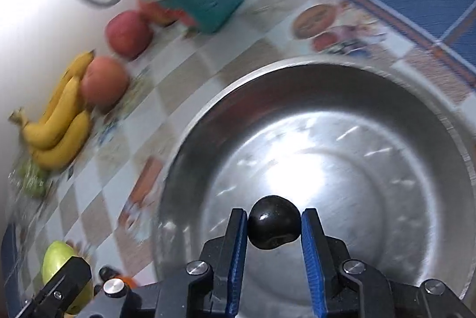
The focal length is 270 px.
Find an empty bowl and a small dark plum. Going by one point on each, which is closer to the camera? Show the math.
Empty bowl: at (383, 175), depth ≈ 17.2 cm
Small dark plum: at (272, 228), depth ≈ 11.7 cm
Compare the depths: 11.7 < 17.2
Answer: small dark plum
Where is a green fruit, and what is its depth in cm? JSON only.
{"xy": [57, 264], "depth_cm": 12.4}
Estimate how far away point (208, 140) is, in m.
0.219
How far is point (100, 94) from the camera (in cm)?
31.2
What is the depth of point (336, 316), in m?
0.062
